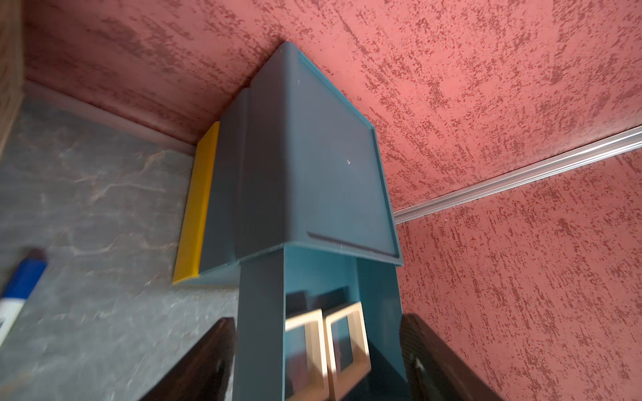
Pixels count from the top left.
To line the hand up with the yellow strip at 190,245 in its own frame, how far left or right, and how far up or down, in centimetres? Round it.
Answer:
left 15 centimetres / down 8 centimetres
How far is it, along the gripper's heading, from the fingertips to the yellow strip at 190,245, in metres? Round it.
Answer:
0.15 metres
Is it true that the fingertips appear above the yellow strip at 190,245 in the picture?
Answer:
no
